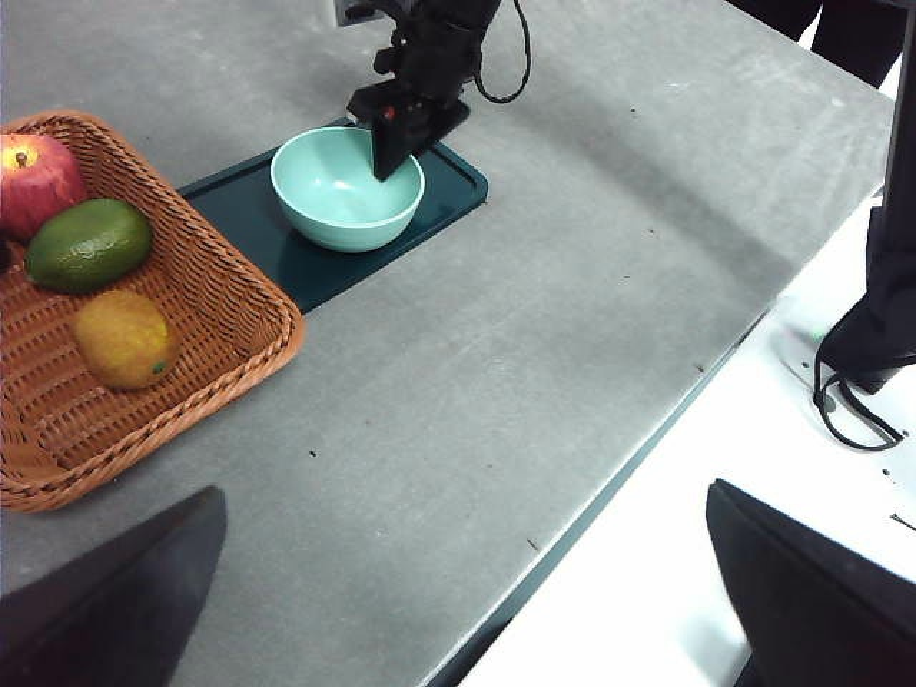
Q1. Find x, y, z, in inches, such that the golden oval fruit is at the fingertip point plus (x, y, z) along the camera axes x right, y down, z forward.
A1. [-8.3, -1.3, 10.9]

